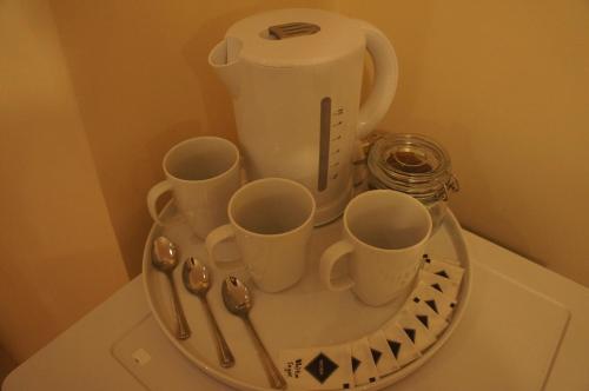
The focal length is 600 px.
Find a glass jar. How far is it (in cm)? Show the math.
Pixel: (414, 171)
Edges: (374, 143), (448, 196)
Span in pixels = sqrt((448 - 374)^2 + (196 - 143)^2) = 91 px
True span: about 9.9 cm
Distance from the camera = focal length * true span / span in pixels = 600 * 9.9 / 91 = 65.3 cm
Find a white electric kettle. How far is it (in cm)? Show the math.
Pixel: (305, 95)
Edges: (286, 11), (329, 220)
Span in pixels = sqrt((329 - 286)^2 + (220 - 11)^2) = 213 px
True span: about 21.1 cm
Distance from the camera = focal length * true span / span in pixels = 600 * 21.1 / 213 = 59.4 cm
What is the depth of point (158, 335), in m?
0.595
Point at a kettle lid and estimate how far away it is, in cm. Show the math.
Pixel: (296, 37)
Edges: (226, 37), (363, 35)
Span in pixels = sqrt((363 - 226)^2 + (37 - 35)^2) = 137 px
True span: about 13.2 cm
Distance from the camera = focal length * true span / span in pixels = 600 * 13.2 / 137 = 57.8 cm
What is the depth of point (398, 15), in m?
0.737
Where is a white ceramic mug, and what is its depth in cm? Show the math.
Pixel: (378, 246)
Edges: (352, 290), (410, 196)
Span in pixels = sqrt((410 - 352)^2 + (290 - 196)^2) = 110 px
True span: about 10.7 cm
Distance from the camera = focal length * true span / span in pixels = 600 * 10.7 / 110 = 58.4 cm
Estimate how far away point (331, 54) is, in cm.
55.4
